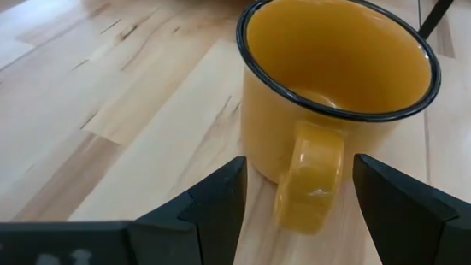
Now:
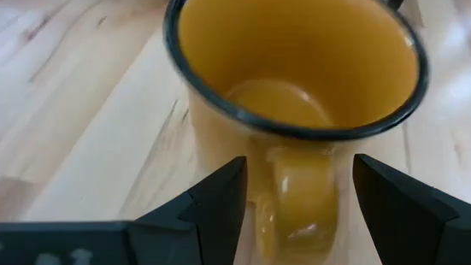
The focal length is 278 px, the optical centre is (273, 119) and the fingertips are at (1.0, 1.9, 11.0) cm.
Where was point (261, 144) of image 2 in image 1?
[291, 115]
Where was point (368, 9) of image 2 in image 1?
[393, 30]
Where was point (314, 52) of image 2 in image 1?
[348, 66]
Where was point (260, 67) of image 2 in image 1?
[302, 75]
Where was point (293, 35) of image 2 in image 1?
[332, 50]
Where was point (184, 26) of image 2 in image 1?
[251, 31]
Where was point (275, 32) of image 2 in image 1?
[318, 46]
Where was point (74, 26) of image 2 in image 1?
[155, 33]
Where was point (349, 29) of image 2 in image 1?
[379, 48]
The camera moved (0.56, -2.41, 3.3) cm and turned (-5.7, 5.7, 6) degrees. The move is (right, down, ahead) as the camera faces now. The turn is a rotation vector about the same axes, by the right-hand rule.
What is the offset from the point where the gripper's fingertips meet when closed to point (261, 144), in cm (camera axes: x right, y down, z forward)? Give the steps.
Match in image 1: (291, 115)
Lens distortion: small
Without the rotation = (291, 115) rotated by (5.7, -5.7, -6) degrees = (261, 87)
Shift in y = 87 − 144 = -57 px
Pixels from centre = 87 − 119 = -32 px
Depth = (focal length × move down − pixels from centre × move ahead) ÷ shift = (278 × (-2.41) − (-32) × 3.3) ÷ (-57) = (-669.98 − (-105.6)) ÷ (-57) = -564.38 ÷ (-57) = 9.9 cm
Right of the camera = (x − centre x) × depth ÷ focal length = (261 − 273) × 9.9 ÷ 278 = -0.4 cm
Down from the camera = (y − centre y) × depth ÷ focal length = (144 − 119) × 9.9 ÷ 278 = 0.9 cm
Offset = (right, down, depth) − fingertips = (-0.4, 0.9, 9.9) − (1.0, 1.9, 11.0) = (-1.4, -1.0, -1.1) cm
Is that point where the fingertips would close? maybe
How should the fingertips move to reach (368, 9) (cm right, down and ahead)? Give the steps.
Match in image 1: (393, 30)
Lens distortion: small
Without the rotation = (393, 30) rotated by (5.7, -5.7, -6) degrees = (354, -9)
Shift in y = -9 − 9 = -18 px
Pixels from centre = -9 − 119 = -128 px
Depth = (focal length × move down − pixels from centre × move ahead) ÷ shift = (278 × (-2.41) − (-128) × 3.3) ÷ (-18) = (-669.98 − (-422.4)) ÷ (-18) = -247.58 ÷ (-18) = 13.8 cm
Right of the camera = (x − centre x) × depth ÷ focal length = (368 − 273) × 13.8 ÷ 278 = 4.7 cm
Down from the camera = (y − centre y) × depth ÷ focal length = (9 − 119) × 13.8 ÷ 278 = -5.5 cm
Offset = (right, down, depth) − fingertips = (4.7, -5.5, 13.8) − (1.0, 1.9, 11.0) = (3.7, -7.4, 2.8) cm
Is that point where the fingertips would close? no
